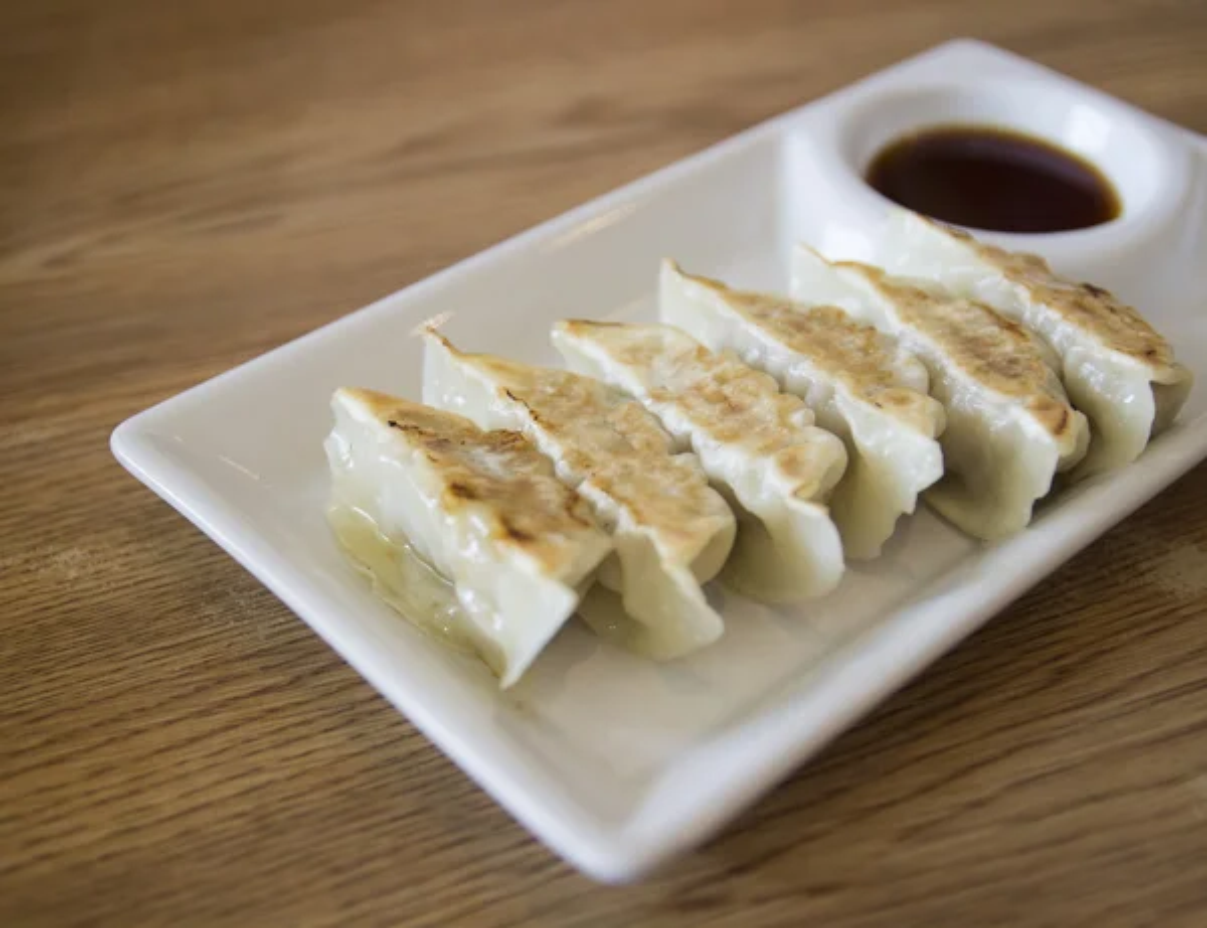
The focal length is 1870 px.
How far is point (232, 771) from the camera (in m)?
0.311
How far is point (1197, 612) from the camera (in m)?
0.340
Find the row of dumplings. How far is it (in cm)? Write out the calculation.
Location: (749, 435)
Edges: (345, 508), (1165, 345)
Size in the image = √((1165 - 345)² + (508 - 345)²) = 836 px
Physical size ≈ 15.0 cm
Distance from the camera = focal length · physical size / size in the image = 1870 · 15.0 / 836 = 33.6 cm
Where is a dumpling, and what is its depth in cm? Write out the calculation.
Location: (616, 492)
Edges: (431, 331), (721, 633)
Size in the image = √((721 - 431)² + (633 - 331)²) = 419 px
Physical size ≈ 7.2 cm
Distance from the camera = focal length · physical size / size in the image = 1870 · 7.2 / 419 = 32.1 cm
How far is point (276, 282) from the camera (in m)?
0.433
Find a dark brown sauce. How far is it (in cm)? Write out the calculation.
Location: (992, 180)
Edges: (872, 162), (1117, 200)
Size in the image = √((1117 - 872)² + (200 - 162)²) = 248 px
Physical size ≈ 6.1 cm
Distance from the camera = focal length · physical size / size in the image = 1870 · 6.1 / 248 = 46.0 cm
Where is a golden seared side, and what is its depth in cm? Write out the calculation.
Location: (614, 451)
Edges: (445, 341), (715, 532)
Size in the image = √((715 - 445)² + (532 - 341)²) = 331 px
Physical size ≈ 5.8 cm
Distance from the camera = focal length · physical size / size in the image = 1870 · 5.8 / 331 = 32.8 cm
